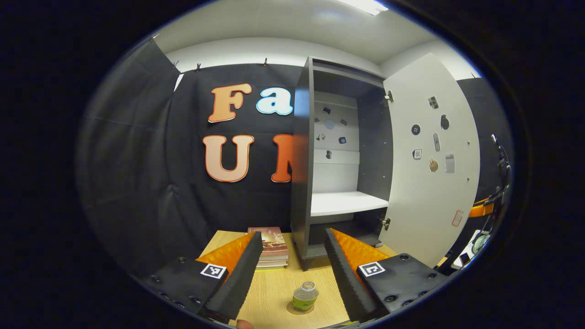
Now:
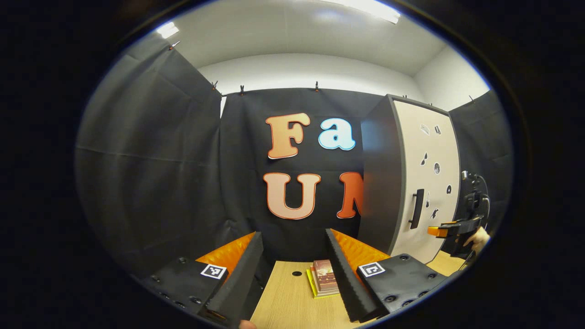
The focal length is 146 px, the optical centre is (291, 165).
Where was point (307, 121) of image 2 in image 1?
[248, 90]
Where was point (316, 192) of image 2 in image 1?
[250, 153]
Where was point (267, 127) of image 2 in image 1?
[211, 96]
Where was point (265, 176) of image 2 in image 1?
[204, 139]
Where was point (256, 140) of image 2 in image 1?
[201, 108]
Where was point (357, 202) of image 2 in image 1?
[291, 165]
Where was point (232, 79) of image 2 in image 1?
[193, 60]
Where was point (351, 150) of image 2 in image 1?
[287, 115]
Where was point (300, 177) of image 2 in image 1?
[234, 138]
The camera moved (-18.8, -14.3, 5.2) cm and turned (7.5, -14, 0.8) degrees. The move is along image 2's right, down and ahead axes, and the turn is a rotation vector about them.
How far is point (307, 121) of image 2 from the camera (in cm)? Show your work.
In image 1: (248, 90)
Lens distortion: too large to triangulate
Estimated depth ~ 93.6 cm
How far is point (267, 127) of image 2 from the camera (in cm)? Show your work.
In image 1: (211, 96)
Lens distortion: too large to triangulate
Estimated depth ~ 95.3 cm
